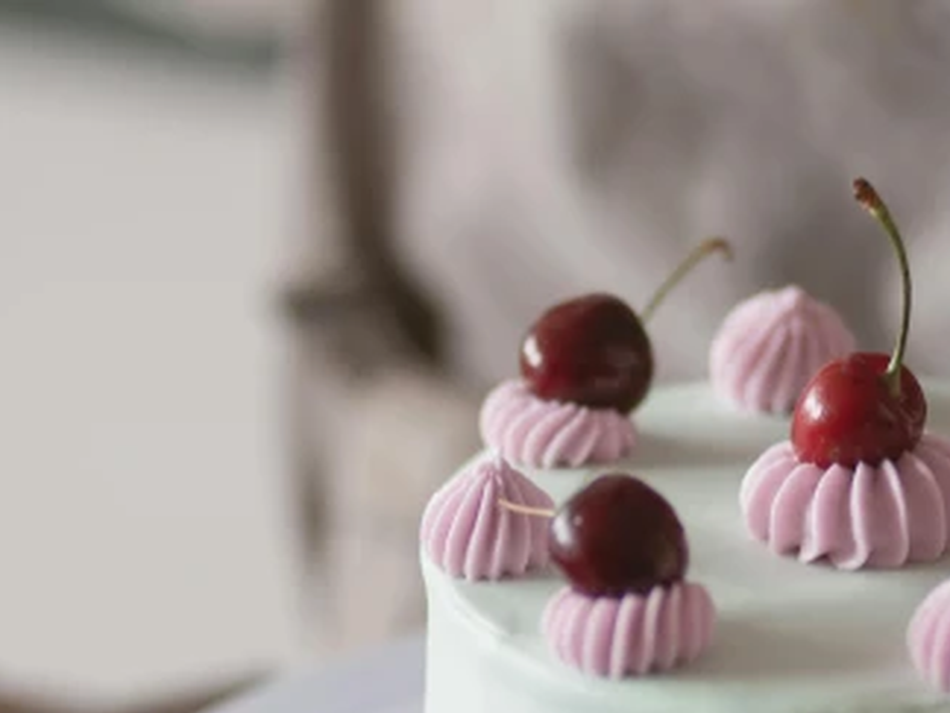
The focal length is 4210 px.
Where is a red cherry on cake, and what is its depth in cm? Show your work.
Pixel: (863, 385)
Edges: (848, 465), (886, 203)
Span in the image = √((886 − 848)² + (465 − 203)²) = 265 px
Real span ≈ 4.7 cm
Distance = focal length × real span ÷ span in the image = 4210 × 4.7 ÷ 265 = 74.7 cm
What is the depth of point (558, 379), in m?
0.806
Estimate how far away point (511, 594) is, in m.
0.757
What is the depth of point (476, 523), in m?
0.757
